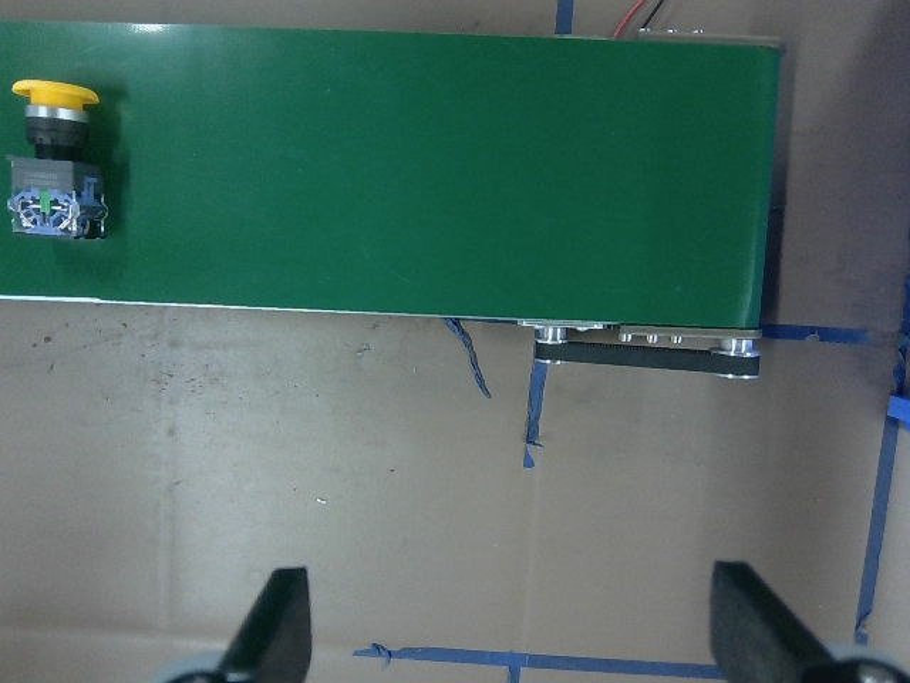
by how far is the yellow cap above or below the gripper axis in the wrist cam image
Options: 16.6 cm up | 16.6 cm down
16.6 cm up
Along the gripper's forward direction, how far do the fingertips have left to the yellow cap?
Options: 29.3 cm | 20.1 cm
20.1 cm
Measure the sideways offset of the yellow cap from the jaws.
Options: 22.5 cm to the left | 22.5 cm to the right
22.5 cm to the left
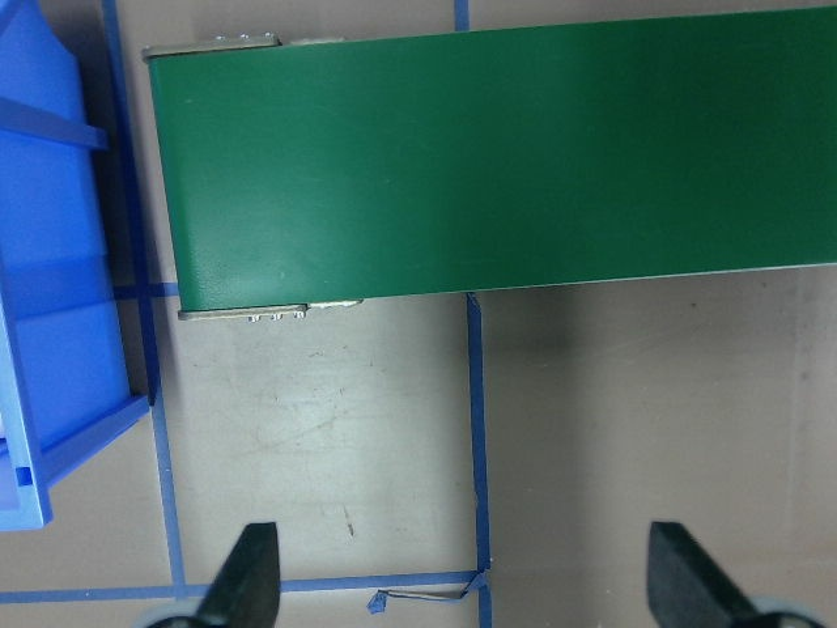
Along the gripper's forward direction, how far do the fingertips have left to the blue bin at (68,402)?
Options: 20.7 cm | 13.9 cm
20.7 cm
Measure the sideways offset of the blue bin from the jaws.
Options: 23.0 cm to the right | 23.0 cm to the left
23.0 cm to the left
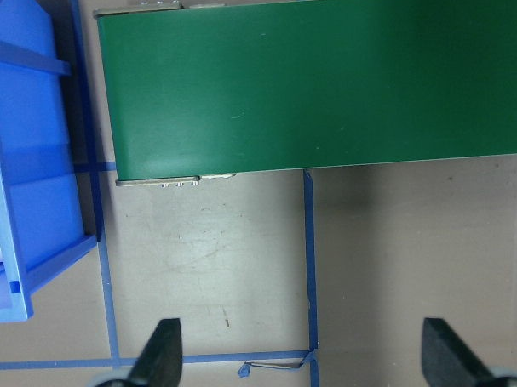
Along the gripper's forward direction, how far do the fingertips have left to the blue bin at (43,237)?
Options: 10.1 cm | 5.0 cm | 20.5 cm
20.5 cm
Measure the sideways offset of the blue bin from the jaws.
Options: 23.0 cm to the right | 23.0 cm to the left
23.0 cm to the left
